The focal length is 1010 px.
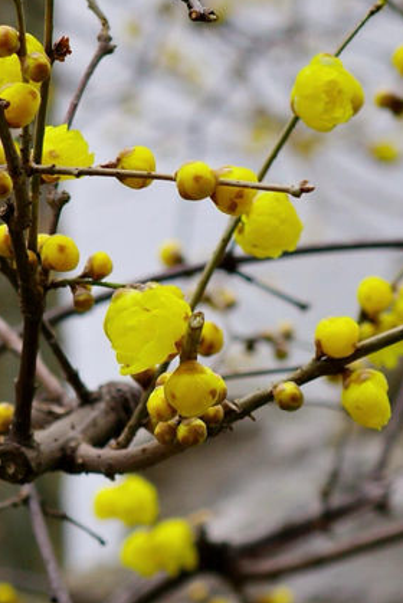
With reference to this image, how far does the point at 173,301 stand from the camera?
1.13 ft

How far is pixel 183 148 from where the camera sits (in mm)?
1969

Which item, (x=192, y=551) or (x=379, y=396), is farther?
(x=192, y=551)

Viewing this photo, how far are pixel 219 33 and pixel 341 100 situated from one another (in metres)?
0.78

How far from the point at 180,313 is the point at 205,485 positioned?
4.25 feet

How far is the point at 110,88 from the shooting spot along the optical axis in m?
1.56

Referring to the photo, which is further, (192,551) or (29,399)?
(192,551)

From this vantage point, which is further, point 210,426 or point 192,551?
point 192,551

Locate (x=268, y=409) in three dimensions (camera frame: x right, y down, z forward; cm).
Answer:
(11, 18, 167)

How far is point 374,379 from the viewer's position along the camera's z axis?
351mm

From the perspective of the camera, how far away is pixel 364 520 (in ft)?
4.29

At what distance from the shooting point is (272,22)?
2.23 m

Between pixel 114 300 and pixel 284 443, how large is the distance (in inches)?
49.0

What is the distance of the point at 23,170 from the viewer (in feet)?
1.08

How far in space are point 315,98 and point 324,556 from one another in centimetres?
47

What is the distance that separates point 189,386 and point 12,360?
1541 millimetres

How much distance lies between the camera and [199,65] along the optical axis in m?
2.32

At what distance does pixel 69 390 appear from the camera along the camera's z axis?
559 millimetres

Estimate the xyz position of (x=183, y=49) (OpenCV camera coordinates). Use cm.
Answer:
(-4, -56, 234)

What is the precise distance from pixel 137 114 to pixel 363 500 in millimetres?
1431

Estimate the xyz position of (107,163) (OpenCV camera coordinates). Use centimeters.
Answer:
(-3, -5, 38)
